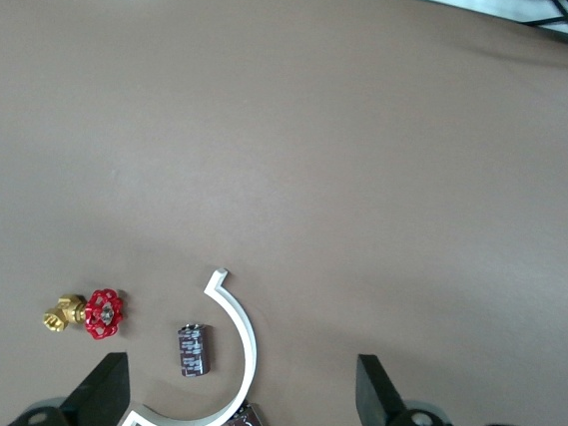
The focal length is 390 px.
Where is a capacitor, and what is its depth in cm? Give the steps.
Location: (193, 349)
Opposite edges: (192, 324), (194, 376)
Apparent size = √((194 − 192)² + (376 − 324)²) = 52 px
True size ≈ 5.1 cm
Distance = focal length × true size / apparent size = 390 × 5.1 / 52 = 38.2 cm
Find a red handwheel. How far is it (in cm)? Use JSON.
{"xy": [90, 313], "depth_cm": 38.3}
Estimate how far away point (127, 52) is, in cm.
43.2
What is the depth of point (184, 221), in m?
0.418
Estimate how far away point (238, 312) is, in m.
0.388
